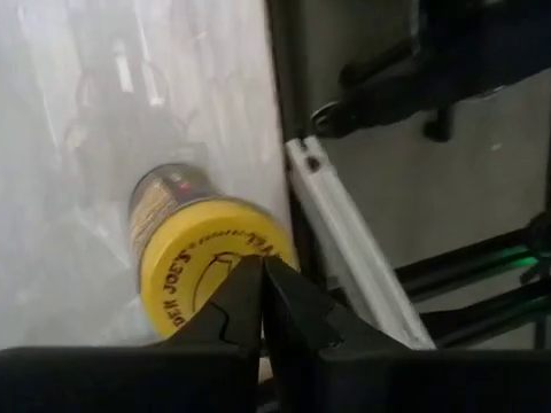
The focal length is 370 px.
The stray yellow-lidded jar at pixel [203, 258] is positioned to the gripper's left.
